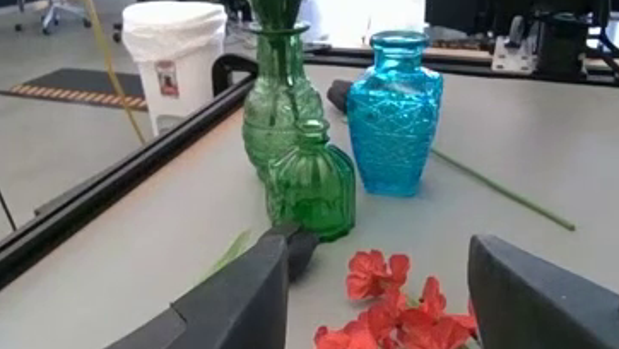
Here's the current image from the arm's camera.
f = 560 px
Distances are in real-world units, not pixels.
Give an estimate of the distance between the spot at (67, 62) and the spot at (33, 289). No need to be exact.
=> around 3862 millimeters
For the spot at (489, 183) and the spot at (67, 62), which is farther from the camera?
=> the spot at (67, 62)
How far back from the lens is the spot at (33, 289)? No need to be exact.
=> around 366 millimeters
